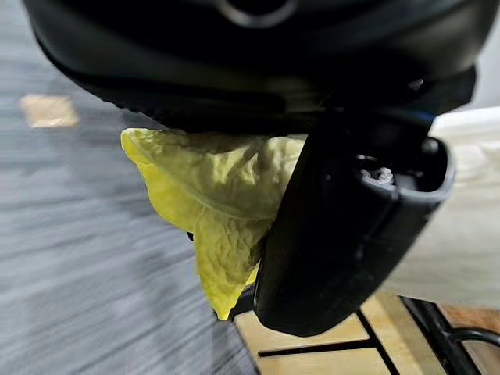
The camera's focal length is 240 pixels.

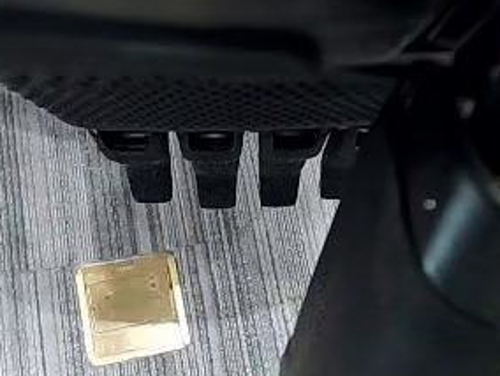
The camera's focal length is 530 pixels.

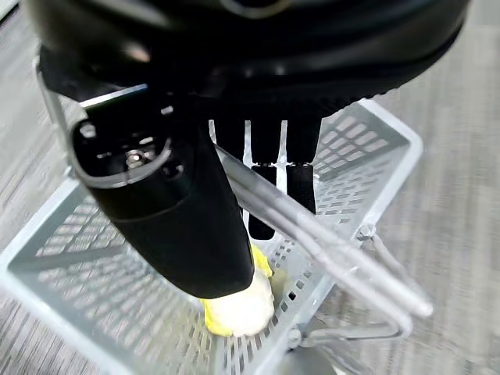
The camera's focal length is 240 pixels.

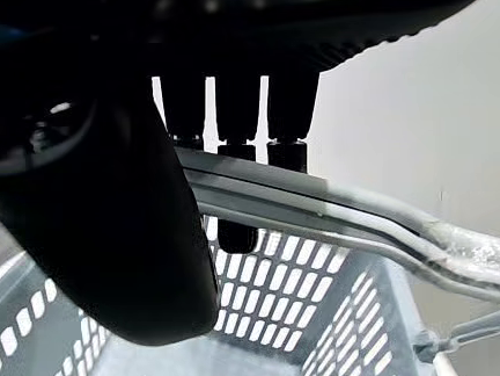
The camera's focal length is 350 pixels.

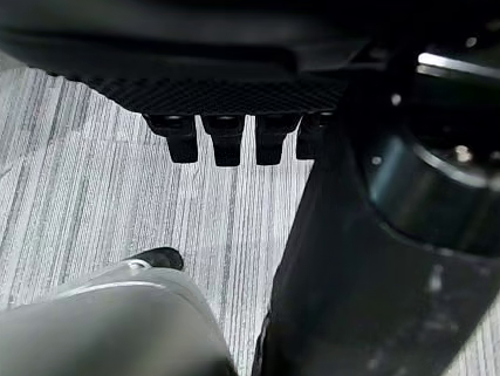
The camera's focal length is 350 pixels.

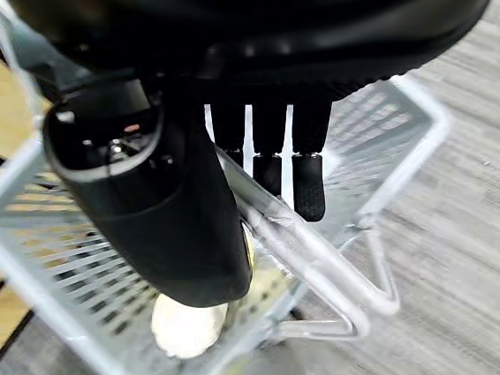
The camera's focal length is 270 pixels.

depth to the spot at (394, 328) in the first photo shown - 365 millimeters
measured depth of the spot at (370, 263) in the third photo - 101 millimeters
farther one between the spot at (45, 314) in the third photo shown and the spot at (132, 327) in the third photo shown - the spot at (132, 327) in the third photo shown
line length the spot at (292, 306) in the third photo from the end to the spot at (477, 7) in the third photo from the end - 537 millimeters
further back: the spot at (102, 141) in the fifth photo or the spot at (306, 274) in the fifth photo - the spot at (102, 141) in the fifth photo
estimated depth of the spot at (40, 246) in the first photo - 553 millimeters
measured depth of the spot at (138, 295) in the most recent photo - 309 millimeters
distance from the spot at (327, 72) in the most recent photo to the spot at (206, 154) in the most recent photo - 34 millimeters
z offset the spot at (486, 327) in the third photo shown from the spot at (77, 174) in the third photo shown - 412 millimeters
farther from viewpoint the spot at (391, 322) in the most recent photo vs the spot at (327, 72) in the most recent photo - the spot at (391, 322) in the most recent photo
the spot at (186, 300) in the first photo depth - 690 millimeters
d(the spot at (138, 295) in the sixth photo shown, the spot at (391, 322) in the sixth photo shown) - 489 millimeters
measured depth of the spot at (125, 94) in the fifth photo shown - 75 millimeters
